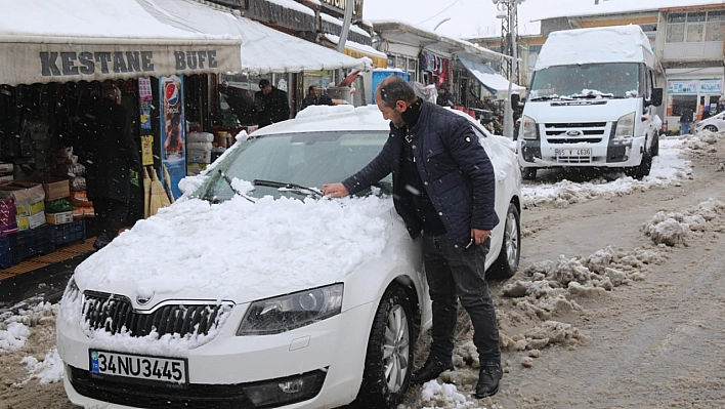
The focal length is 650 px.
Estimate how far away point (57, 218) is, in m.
7.227
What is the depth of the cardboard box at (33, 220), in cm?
685.9
